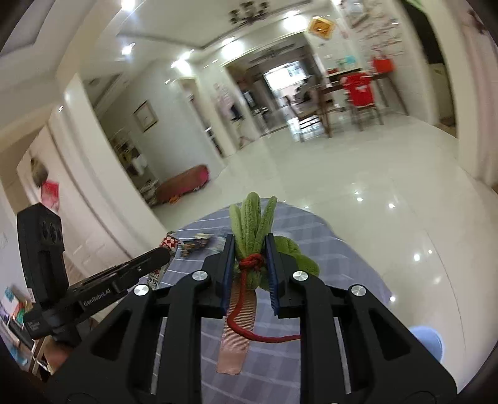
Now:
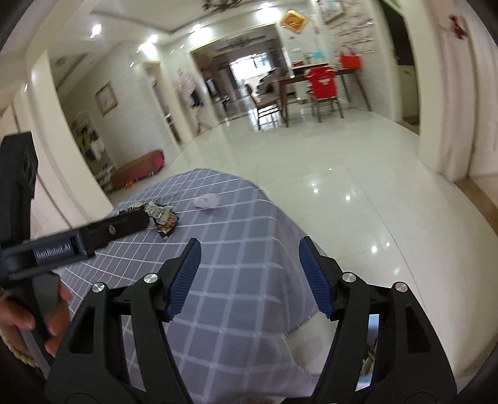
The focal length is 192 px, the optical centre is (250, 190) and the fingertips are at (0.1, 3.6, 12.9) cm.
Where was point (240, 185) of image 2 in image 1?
[306, 220]
